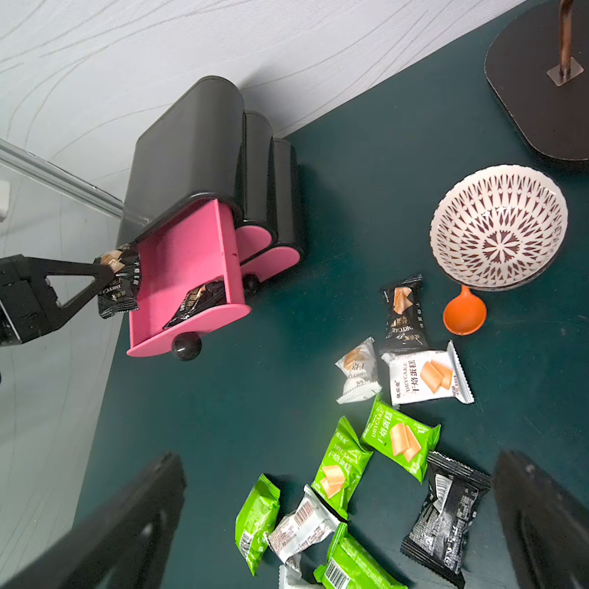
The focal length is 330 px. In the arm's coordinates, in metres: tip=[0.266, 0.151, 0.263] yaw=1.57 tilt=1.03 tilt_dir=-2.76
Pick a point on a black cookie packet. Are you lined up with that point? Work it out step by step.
Black cookie packet: at (405, 338)
Going straight down, the gripper lands at: (487, 467)
Offset right in the picture ≈ -0.060 m
Offset up in the picture ≈ 0.119 m
Picture right, in the arm's axes = (cos(yaw), sin(yaw)) = (cos(1.57), sin(1.57)) = (0.001, 1.000)
Picture up, in the arm's axes = (-sin(yaw), cos(yaw)) = (-1.000, 0.001)
Move = offset right × picture right + offset up × picture up = -0.060 × (0.001, 1.000) + 0.119 × (-1.000, 0.001) = (-0.119, -0.060) m
Goal = tip + move = (0.266, 0.151) + (-0.119, -0.060) = (0.147, 0.091) m
Length of the move = √((-0.119)² + (-0.060)²) = 0.133 m
Lined up (within 0.02 m)? 0.133 ≥ 0.02, so no
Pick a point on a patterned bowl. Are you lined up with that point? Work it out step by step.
Patterned bowl: at (500, 217)
Going straight down, the gripper lands at: (487, 467)
Offset right in the picture ≈ 0.057 m
Offset up in the picture ≈ 0.214 m
Picture right, in the arm's axes = (cos(yaw), sin(yaw)) = (cos(1.57), sin(1.57)) = (0.001, 1.000)
Picture up, in the arm's axes = (-sin(yaw), cos(yaw)) = (-1.000, 0.001)
Move = offset right × picture right + offset up × picture up = 0.057 × (0.001, 1.000) + 0.214 × (-1.000, 0.001) = (-0.214, 0.057) m
Goal = tip + move = (0.266, 0.151) + (-0.214, 0.057) = (0.052, 0.208) m
Length of the move = √((-0.214)² + 0.057²) = 0.221 m
Lined up (within 0.02 m)? 0.221 ≥ 0.02, so no
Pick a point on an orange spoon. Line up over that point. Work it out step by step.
Orange spoon: at (464, 313)
Going straight down, the gripper lands at: (487, 467)
Offset right in the picture ≈ 0.005 m, ignoring height (the point only appears left of the landing spot because of the viewpoint)
Offset up in the picture ≈ 0.132 m
Picture right, in the arm's axes = (cos(yaw), sin(yaw)) = (cos(1.57), sin(1.57)) = (0.001, 1.000)
Picture up, in the arm's axes = (-sin(yaw), cos(yaw)) = (-1.000, 0.001)
Move = offset right × picture right + offset up × picture up = 0.005 × (0.001, 1.000) + 0.132 × (-1.000, 0.001) = (-0.132, 0.005) m
Goal = tip + move = (0.266, 0.151) + (-0.132, 0.005) = (0.134, 0.156) m
Length of the move = √((-0.132)² + 0.005²) = 0.132 m
Already lined up (within 0.02 m)? 0.132 ≥ 0.02, so no
